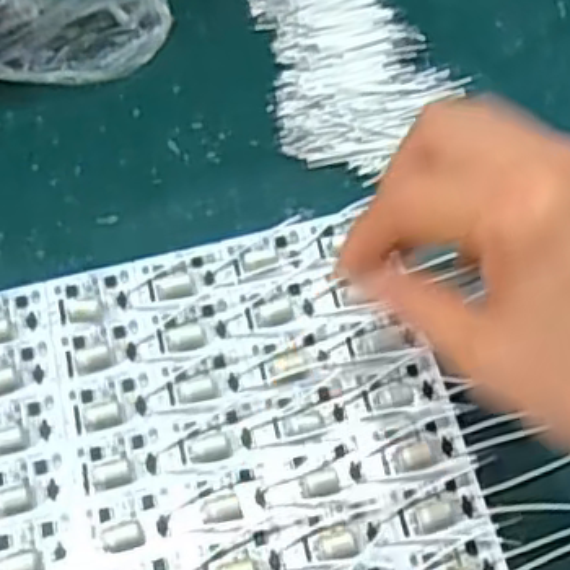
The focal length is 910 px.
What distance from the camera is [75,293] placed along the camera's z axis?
1.224ft

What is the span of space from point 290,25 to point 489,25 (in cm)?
9.7

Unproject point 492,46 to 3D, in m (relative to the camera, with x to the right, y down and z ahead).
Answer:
(0.099, -0.114, 0.426)

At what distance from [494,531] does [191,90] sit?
23.2 centimetres

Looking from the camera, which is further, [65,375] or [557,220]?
[65,375]

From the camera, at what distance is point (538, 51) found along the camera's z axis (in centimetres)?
42.5

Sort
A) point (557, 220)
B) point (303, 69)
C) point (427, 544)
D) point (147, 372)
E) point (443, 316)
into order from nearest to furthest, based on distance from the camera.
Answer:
1. point (557, 220)
2. point (443, 316)
3. point (427, 544)
4. point (147, 372)
5. point (303, 69)

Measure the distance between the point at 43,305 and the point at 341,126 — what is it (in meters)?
0.14

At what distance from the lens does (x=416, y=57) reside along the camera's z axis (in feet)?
1.38

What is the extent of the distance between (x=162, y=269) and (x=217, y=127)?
2.90 inches

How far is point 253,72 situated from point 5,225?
12.9 cm

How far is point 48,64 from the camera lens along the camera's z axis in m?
0.42

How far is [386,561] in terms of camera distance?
0.32 meters

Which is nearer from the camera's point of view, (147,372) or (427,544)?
(427,544)

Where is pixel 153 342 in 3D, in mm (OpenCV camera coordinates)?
(-51, 23, 363)

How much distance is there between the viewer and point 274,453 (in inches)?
13.46

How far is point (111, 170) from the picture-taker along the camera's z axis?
40.1cm

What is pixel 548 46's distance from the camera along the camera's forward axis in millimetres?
426

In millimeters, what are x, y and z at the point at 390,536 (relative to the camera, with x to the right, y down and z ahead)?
(37, 89, 325)

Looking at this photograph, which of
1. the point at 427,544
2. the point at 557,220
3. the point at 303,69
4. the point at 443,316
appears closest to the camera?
the point at 557,220

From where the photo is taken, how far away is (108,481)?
0.34 meters

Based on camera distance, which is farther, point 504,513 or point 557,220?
point 504,513

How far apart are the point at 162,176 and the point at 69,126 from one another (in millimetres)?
51
